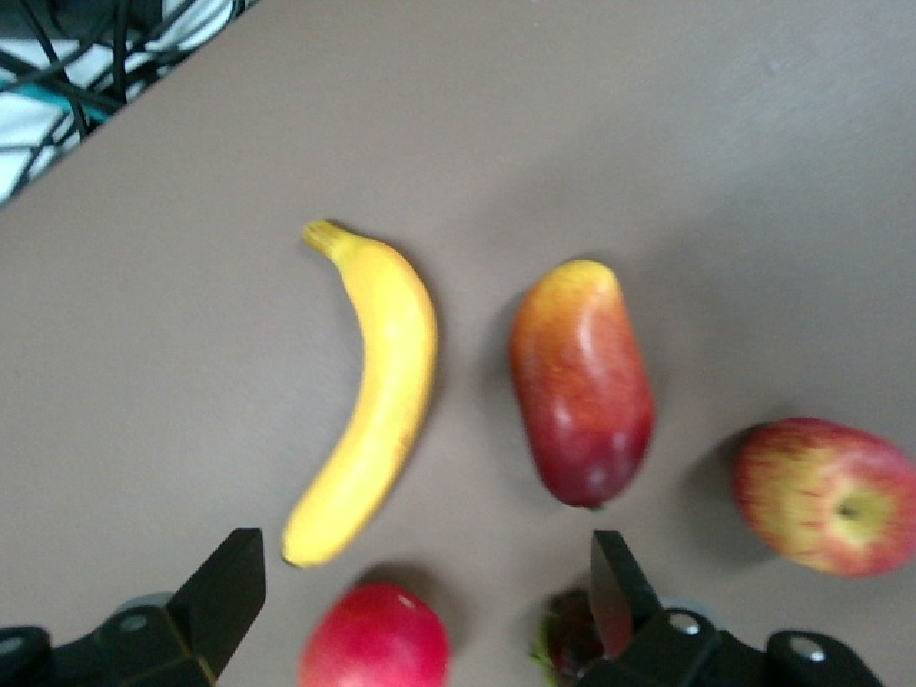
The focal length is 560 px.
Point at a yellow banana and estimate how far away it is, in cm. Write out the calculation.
Location: (387, 292)
Opposite edges: (354, 538), (374, 239)
Size in the image = sqrt((374 - 354)^2 + (538 - 239)^2) = 300 px
Real size ≈ 16.0 cm
Depth = focal length * real size / size in the image = 560 * 16.0 / 300 = 29.9 cm
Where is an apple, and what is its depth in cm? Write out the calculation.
Location: (825, 490)
Opposite edges: (824, 420), (824, 571)
Size in the image = 571 - 420 = 151 px
Real size ≈ 6.8 cm
Depth = focal length * real size / size in the image = 560 * 6.8 / 151 = 25.2 cm
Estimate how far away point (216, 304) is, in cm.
32.2
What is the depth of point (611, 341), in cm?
25.7
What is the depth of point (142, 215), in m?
0.321
